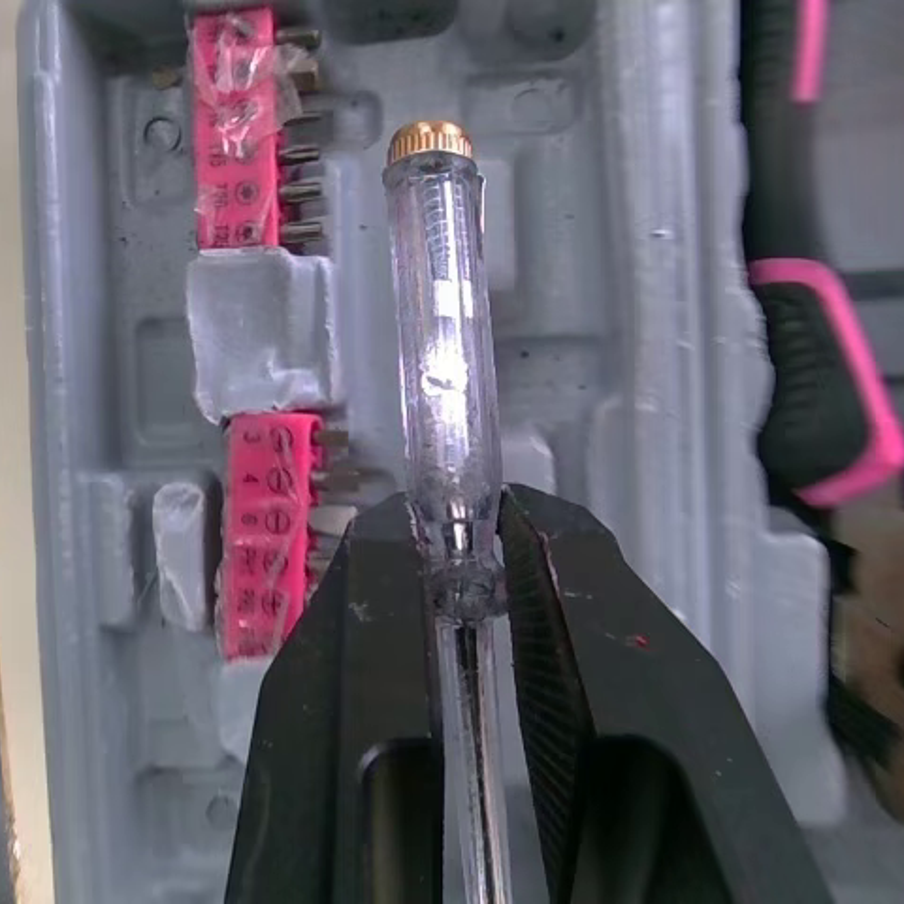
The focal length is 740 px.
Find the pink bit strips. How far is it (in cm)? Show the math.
Position in the image: (243, 134)
Opposite edges: (195, 129), (278, 126)
Size in pixels = √((278 − 195)² + (129 − 126)²) = 83 px
True size ≈ 1.6 cm
Distance from the camera = focal length × true size ÷ size in pixels = 740 × 1.6 ÷ 83 = 14.3 cm
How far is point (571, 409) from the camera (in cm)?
13.1
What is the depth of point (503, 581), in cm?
9.9
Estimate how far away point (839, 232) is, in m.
0.13
